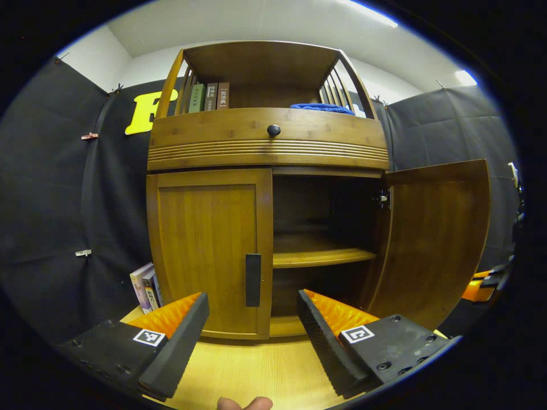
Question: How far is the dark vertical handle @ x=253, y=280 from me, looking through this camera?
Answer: That's 33.8 centimetres.

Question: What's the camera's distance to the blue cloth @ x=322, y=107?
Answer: The blue cloth @ x=322, y=107 sits about 44.6 centimetres away.

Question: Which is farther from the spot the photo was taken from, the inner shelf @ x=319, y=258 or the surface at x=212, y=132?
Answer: The inner shelf @ x=319, y=258.

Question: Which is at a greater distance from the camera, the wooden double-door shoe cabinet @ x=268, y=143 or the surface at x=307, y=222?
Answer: That's the surface at x=307, y=222.

